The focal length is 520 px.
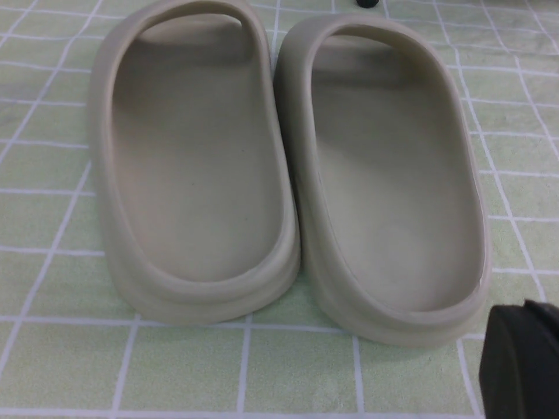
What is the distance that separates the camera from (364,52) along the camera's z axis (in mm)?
314

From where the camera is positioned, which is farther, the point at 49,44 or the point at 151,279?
the point at 49,44

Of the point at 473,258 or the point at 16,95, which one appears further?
the point at 16,95

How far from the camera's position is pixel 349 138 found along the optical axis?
0.302 meters

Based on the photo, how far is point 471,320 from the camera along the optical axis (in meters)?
0.219

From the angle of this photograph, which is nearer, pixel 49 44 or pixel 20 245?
pixel 20 245

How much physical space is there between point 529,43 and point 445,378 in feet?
1.114

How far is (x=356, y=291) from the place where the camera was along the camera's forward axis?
0.214 m

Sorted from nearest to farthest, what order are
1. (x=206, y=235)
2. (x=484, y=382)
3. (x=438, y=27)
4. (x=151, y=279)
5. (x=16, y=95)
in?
(x=484, y=382) → (x=151, y=279) → (x=206, y=235) → (x=16, y=95) → (x=438, y=27)

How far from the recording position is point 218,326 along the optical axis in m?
0.232

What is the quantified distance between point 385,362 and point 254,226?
8.6 centimetres

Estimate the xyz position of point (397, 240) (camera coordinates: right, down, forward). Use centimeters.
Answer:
(5.7, 1.5, 25.2)

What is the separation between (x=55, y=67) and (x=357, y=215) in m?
0.239

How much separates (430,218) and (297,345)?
0.094m

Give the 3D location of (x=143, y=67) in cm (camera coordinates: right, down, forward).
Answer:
(-7.8, -8.3, 31.4)

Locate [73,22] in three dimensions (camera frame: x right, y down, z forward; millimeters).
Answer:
(-154, -141, 413)

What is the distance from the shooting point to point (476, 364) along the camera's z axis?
22.4cm

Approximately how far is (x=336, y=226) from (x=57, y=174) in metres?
0.156

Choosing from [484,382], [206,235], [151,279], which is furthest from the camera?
[206,235]

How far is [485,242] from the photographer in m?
0.235

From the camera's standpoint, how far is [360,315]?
8.56 inches

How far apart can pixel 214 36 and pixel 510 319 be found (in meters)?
0.277

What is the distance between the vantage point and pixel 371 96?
32.5 centimetres
